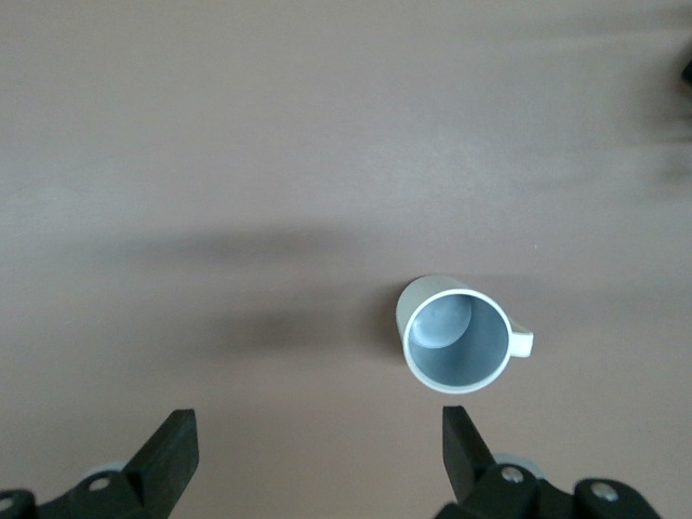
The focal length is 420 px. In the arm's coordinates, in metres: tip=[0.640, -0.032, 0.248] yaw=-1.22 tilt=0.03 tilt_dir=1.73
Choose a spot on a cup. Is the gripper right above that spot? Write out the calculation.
Cup: pixel (454, 336)
Going straight down, the gripper lands at: (342, 295)
Offset right in the image ≈ 0.106 m
Offset up in the image ≈ -0.039 m
Image right, in the arm's axes = (cos(yaw), sin(yaw)) = (cos(-1.22), sin(-1.22)) = (0.344, -0.939)
Image up, in the arm's axes = (-sin(yaw), cos(yaw)) = (0.939, 0.344)
Move = offset right · image right + offset up · image up = 0.106 · (0.344, -0.939) + (-0.039) · (0.939, 0.344) = (0.000, -0.113) m
New position = tip + move = (0.640, -0.032) + (0.000, -0.113) = (0.640, -0.145) m
Length of the move = √(0.000² + (-0.113)²) = 0.113 m
Lined up (within 0.02 m)? 0.113 ≥ 0.02, so no
